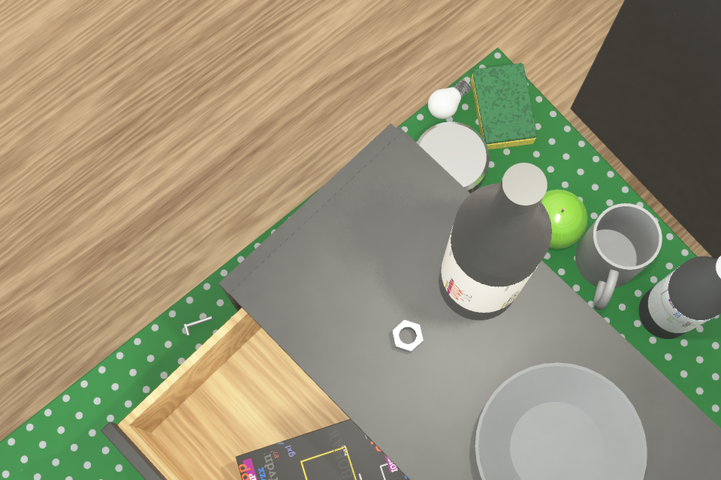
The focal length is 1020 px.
Prompt: In three-dimensional space, how far apart are the nut near (412, 328) and the mug near (621, 244)?
Response: 32.1 cm.

Prompt: Is the mug near (621, 244) set back farther from the camera than the nut near (412, 328)? Reply YES or NO.
Response: YES.

Prompt: Where along the depth axis is the hex key near (194, 323), counting from the camera?
Response: 112.1 cm.

Prompt: Hey, which is nearer the camera, the bulb near (447, 100) or pixel (562, 98)?
Response: The bulb near (447, 100).

Prompt: Which is further off, pixel (604, 286) or pixel (600, 457)?
Response: Pixel (604, 286).

